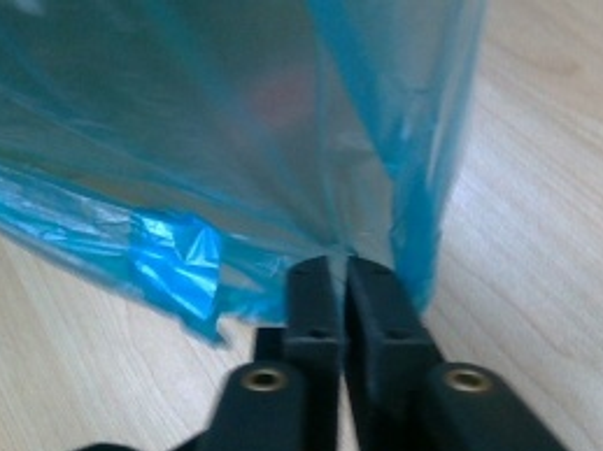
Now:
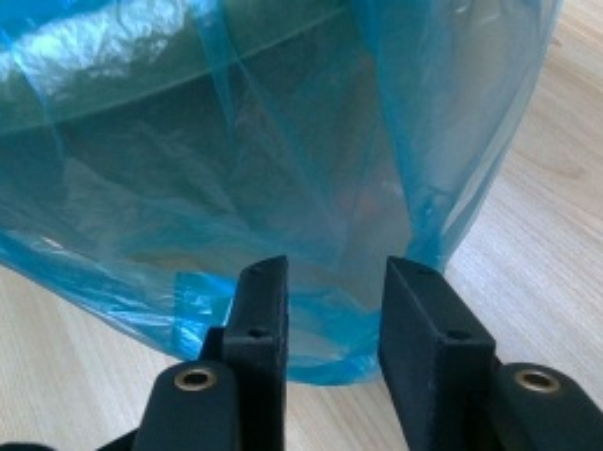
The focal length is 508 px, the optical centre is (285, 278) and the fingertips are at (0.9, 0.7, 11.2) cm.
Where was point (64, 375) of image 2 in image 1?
[18, 324]
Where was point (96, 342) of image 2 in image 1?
[51, 288]
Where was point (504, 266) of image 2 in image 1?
[488, 178]
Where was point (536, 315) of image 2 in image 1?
[524, 229]
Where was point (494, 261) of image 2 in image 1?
[478, 174]
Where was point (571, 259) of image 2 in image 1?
[563, 166]
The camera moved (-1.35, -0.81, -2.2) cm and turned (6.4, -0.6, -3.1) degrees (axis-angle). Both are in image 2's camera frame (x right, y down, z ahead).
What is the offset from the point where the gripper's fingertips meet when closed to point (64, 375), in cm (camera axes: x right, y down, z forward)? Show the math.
In image 1: (18, 324)
Lens distortion: small
Without the rotation = (18, 324) rotated by (-6.4, 0.6, 3.1) degrees = (17, 367)
Disparity in x = 17 - 64 = -47 px
Pixels from centre = 17 - 285 = -268 px
Depth = (focal length * move right - pixels from centre * move ahead) / disparity = (508 * (-1.35) - (-268) * (-2.2)) / (-47) = (-685.8 - 589.6) / (-47) = -1275.4 / (-47) = 27.1 cm
Right of the camera = (x - centre x) * depth / focal length = (64 - 285) * 27.1 / 508 = -11.8 cm
Down from the camera = (y - centre y) * depth / focal length = (375 - 278) * 27.1 / 508 = 5.2 cm
From the fingertips = (right, down, depth) - fingertips = (-11.8, 5.2, 27.1) - (0.9, 0.7, 11.2) = (-12.7, 4.5, 15.9) cm
If I closed now, would that point be between the fingertips? no
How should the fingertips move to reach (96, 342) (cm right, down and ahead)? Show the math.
In image 1: (51, 288)
Lens distortion: small
Without the rotation = (51, 288) rotated by (-6.4, 0.6, 3.1) degrees = (54, 332)
Disparity in x = 54 - 96 = -42 px
Pixels from centre = 54 - 285 = -231 px
Depth = (focal length * move right - pixels from centre * move ahead) / disparity = (508 * (-1.35) - (-231) * (-2.2)) / (-42) = (-685.8 - 508.2) / (-42) = -1194 / (-42) = 28.4 cm
Right of the camera = (x - centre x) * depth / focal length = (96 - 285) * 28.4 / 508 = -10.6 cm
Down from the camera = (y - centre y) * depth / focal length = (342 - 278) * 28.4 / 508 = 3.6 cm
From the fingertips = (right, down, depth) - fingertips = (-10.6, 3.6, 28.4) - (0.9, 0.7, 11.2) = (-11.5, 2.9, 17.2) cm
If I closed now, would that point be between the fingertips? no
